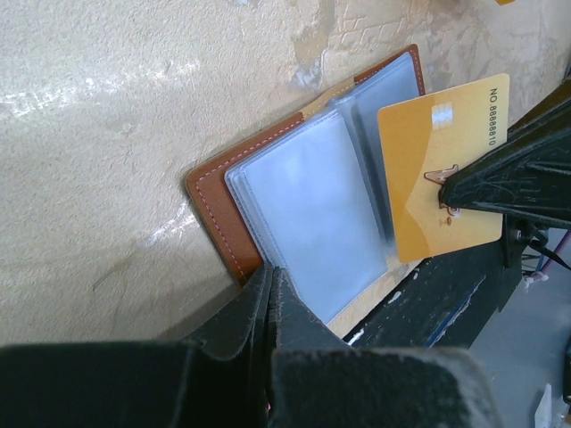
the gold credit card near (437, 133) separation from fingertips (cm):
10
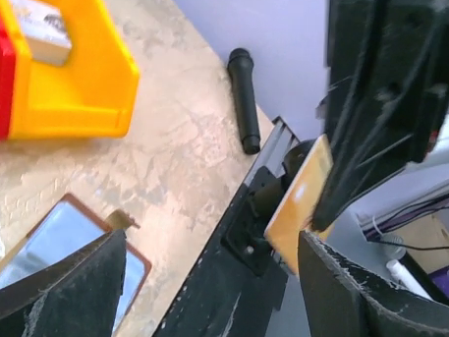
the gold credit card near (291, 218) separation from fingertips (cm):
5
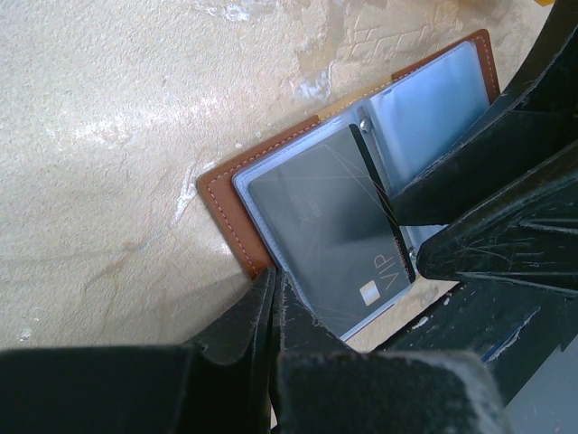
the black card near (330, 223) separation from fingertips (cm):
3
